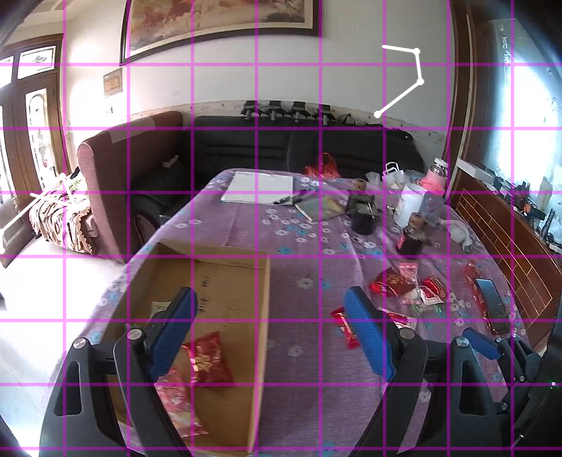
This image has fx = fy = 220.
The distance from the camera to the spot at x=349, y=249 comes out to 0.42 meters.
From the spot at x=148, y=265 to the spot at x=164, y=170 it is 1.25 meters.
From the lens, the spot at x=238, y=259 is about 0.36 meters away.
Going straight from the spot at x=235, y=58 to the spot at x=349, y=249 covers 1.69 meters.
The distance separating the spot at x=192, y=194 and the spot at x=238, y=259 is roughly 1.14 meters.
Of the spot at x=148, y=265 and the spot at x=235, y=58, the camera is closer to the spot at x=148, y=265.
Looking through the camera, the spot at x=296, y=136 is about 1.38 meters away.
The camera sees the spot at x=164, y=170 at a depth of 1.35 meters.
